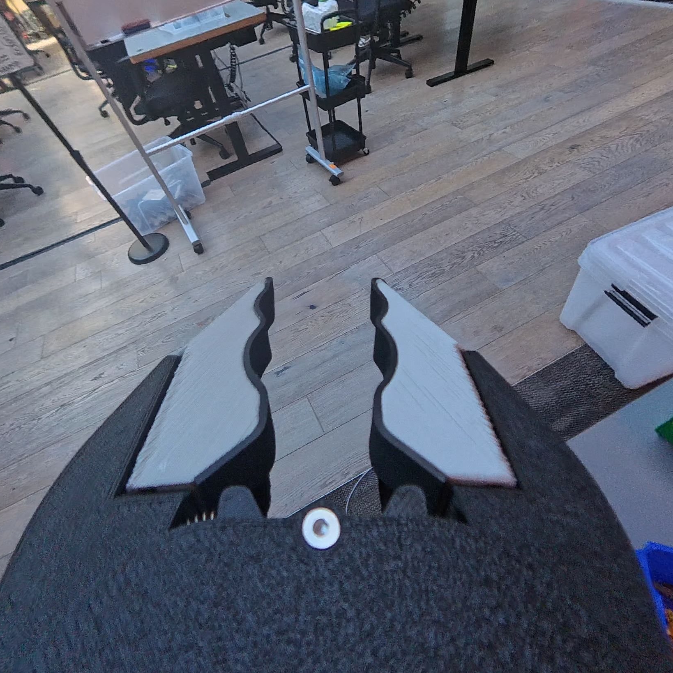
The 3D distance between pixel column 366, row 13 and pixel column 532, row 54 comes to 1.4 metres.
The distance from pixel column 238, row 437 to pixel column 257, row 77 is 4.2 metres.
The nearer to the camera, of pixel column 532, row 54 and pixel column 238, row 437, is pixel column 238, row 437.
From the camera's viewpoint, the farther of pixel column 257, row 77 and pixel column 613, row 310 is pixel column 257, row 77.
Pixel column 417, row 335 is at a depth of 0.1 metres.
The camera sees pixel column 366, row 13 at a depth of 2.2 metres.
